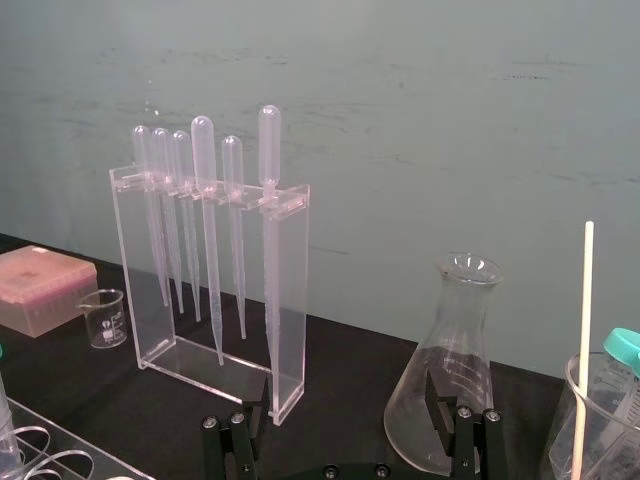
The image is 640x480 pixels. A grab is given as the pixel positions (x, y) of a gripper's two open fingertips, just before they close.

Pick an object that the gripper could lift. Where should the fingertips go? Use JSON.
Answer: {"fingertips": [[74, 320], [142, 317]]}

